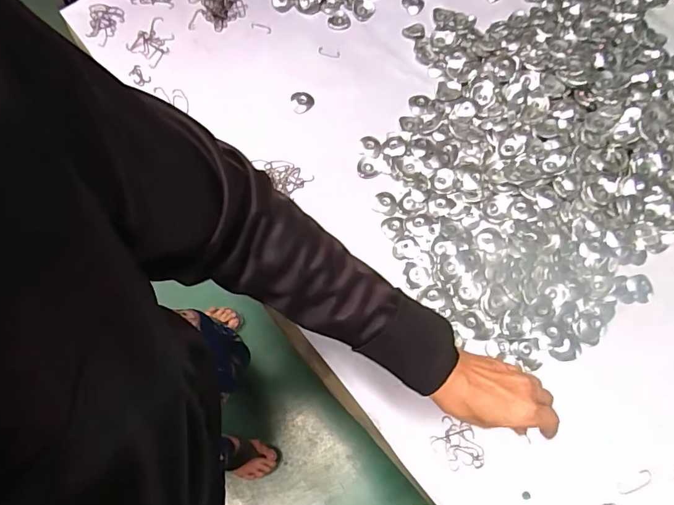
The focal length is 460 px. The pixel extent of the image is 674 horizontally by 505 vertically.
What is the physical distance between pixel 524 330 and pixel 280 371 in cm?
84.4

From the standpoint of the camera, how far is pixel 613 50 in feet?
2.453

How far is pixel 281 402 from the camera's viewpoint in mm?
1255

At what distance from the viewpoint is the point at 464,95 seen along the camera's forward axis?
71.1 cm

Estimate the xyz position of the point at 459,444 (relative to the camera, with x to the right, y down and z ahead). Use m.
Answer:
(0.139, 0.222, 0.530)

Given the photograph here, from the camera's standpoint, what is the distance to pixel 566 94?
700mm

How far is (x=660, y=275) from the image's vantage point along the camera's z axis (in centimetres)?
62.9

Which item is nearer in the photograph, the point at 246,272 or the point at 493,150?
the point at 246,272

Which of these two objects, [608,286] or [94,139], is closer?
[94,139]

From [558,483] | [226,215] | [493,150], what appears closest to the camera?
[226,215]

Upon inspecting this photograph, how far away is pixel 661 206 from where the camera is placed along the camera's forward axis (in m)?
0.652

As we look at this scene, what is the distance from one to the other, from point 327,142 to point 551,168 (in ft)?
1.020

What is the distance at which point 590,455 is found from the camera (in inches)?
21.26

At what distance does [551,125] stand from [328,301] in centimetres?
50.0

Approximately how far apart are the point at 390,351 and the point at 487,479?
0.837 feet

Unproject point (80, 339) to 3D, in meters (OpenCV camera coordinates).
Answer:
(-0.109, 0.037, 0.184)

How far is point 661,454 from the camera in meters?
0.544

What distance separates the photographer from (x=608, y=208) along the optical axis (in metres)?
0.643

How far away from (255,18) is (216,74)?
0.119 metres

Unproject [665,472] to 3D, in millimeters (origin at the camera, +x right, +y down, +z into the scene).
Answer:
(366, 248, 536)

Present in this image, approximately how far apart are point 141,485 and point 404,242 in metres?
0.455

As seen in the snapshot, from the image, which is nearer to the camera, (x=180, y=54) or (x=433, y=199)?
(x=433, y=199)

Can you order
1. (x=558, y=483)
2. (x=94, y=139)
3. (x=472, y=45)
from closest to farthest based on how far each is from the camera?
(x=94, y=139), (x=558, y=483), (x=472, y=45)
